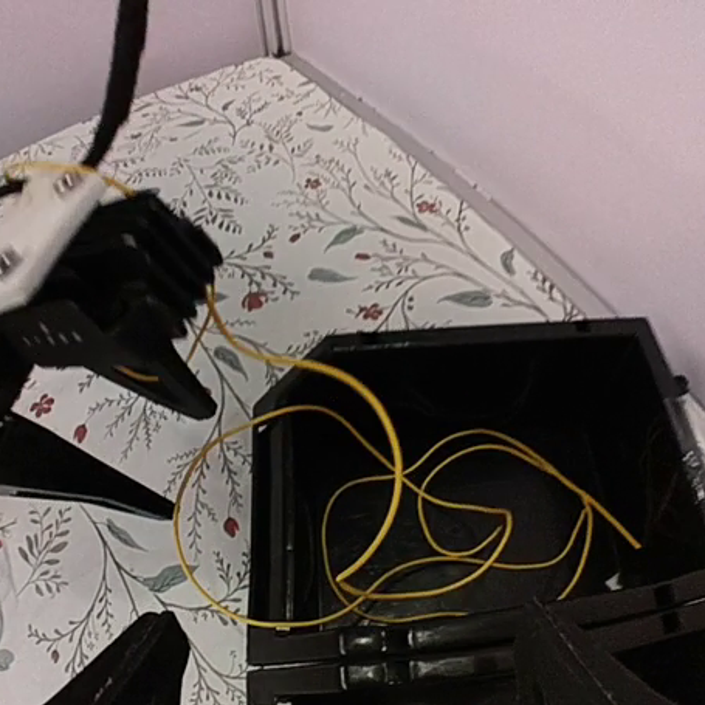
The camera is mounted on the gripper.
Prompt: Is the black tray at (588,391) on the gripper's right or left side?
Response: Pretty sure it's right.

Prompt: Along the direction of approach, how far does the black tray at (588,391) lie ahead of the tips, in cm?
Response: The black tray at (588,391): 14.2 cm.

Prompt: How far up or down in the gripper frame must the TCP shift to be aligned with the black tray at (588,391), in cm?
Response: It's 2.1 cm down in the gripper's frame.

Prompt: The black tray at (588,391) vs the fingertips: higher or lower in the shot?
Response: In the shot, the black tray at (588,391) appears higher than the fingertips.

